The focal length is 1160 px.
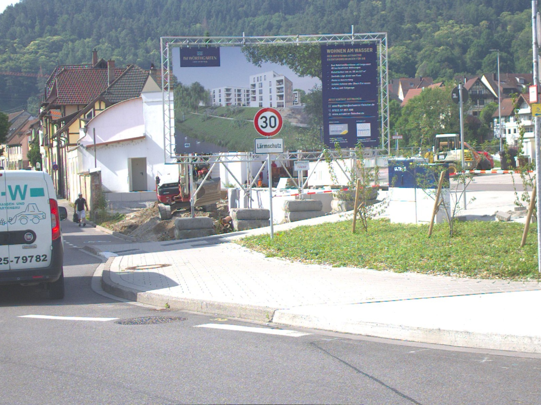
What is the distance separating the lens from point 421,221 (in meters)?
22.7

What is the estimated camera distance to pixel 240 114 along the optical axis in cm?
3317

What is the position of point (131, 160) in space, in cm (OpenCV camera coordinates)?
(-850, -254, 7093)

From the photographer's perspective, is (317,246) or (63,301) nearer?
(63,301)

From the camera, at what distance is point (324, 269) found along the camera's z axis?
15718 millimetres

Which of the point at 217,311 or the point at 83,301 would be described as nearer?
the point at 217,311

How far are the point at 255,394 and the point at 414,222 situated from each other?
15.0 meters

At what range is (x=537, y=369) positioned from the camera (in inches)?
352

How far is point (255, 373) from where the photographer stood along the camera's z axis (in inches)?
358

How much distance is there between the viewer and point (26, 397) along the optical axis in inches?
319

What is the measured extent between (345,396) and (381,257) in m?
8.24

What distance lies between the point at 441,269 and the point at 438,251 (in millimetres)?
2017

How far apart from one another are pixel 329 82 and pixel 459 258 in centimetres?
1877

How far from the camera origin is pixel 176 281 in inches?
639

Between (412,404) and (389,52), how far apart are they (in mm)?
26646

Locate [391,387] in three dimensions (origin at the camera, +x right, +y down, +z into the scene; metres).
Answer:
(0.88, 1.34, 8.45)

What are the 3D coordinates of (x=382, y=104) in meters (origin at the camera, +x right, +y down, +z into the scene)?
(3.26, -2.83, 33.79)

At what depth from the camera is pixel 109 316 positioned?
1339 cm

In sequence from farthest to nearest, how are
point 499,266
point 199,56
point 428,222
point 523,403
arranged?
point 199,56 > point 428,222 > point 499,266 > point 523,403

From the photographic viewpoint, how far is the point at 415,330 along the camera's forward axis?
10.5 metres

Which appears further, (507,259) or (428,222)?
(428,222)

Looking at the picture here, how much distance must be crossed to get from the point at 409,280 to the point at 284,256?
461cm

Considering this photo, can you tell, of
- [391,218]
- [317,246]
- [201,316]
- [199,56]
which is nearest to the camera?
[201,316]
